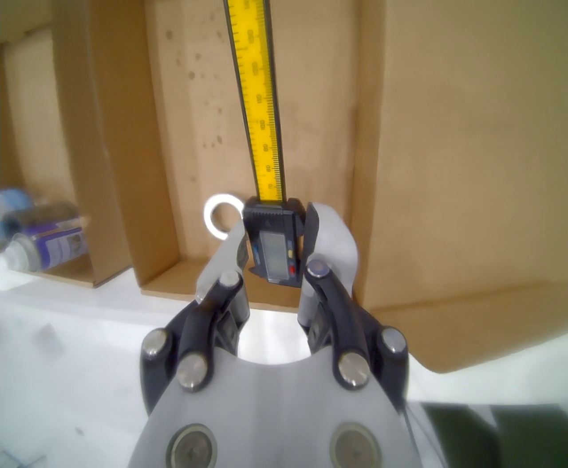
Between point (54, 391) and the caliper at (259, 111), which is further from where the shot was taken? Point (54, 391) is the farther one.
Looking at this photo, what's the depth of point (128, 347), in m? Roughly 0.343 meters.
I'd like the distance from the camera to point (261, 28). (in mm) It's 69 millimeters away.
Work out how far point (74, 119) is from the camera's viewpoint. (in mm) 187 millimeters, roughly.
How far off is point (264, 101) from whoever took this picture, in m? Depth: 0.083 meters.
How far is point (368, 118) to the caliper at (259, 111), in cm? It comes to 10.2 centimeters.
